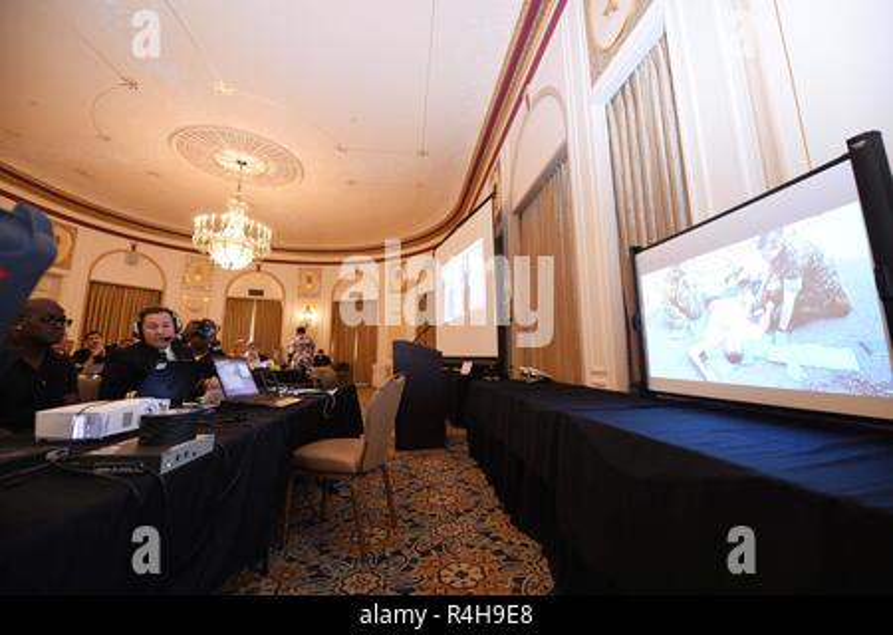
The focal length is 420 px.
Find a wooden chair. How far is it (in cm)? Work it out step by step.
Position in the image: (352, 457)
Endpoints: (284, 542), (405, 378)
Size in pixels = √((405 − 284)² + (542 − 378)²) = 204 px
Actual size ≈ 105.6 cm
Distance from the camera = focal length × actual size ÷ size in pixels = 420 × 105.6 ÷ 204 = 217.4 cm
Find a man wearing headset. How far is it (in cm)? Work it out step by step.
Position in the image: (143, 352)
Endpoints: (102, 397), (175, 314)
Size in pixels = √((175 − 102)² + (397 − 314)²) = 111 px
Actual size ≈ 67.4 cm
Distance from the camera = focal length × actual size ÷ size in pixels = 420 × 67.4 ÷ 111 = 255.0 cm
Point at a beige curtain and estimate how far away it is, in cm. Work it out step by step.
Position in the image: (647, 169)
Endpoints: (636, 380), (663, 38)
Size in pixels = √((663 − 636)² + (380 − 38)²) = 343 px
Actual size ≈ 199.3 cm
Distance from the camera = focal length × actual size ÷ size in pixels = 420 × 199.3 ÷ 343 = 244.0 cm
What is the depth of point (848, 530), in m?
0.874
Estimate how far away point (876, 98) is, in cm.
139.7
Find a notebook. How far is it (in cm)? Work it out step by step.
Position in the image: (245, 385)
Endpoints: (215, 366), (284, 407)
Size in pixels = √((284 − 215)² + (407 − 366)²) = 80 px
Actual size ≈ 46.7 cm
Distance from the camera = focal length × actual size ÷ size in pixels = 420 × 46.7 ÷ 80 = 245.2 cm
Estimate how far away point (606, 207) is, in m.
2.633
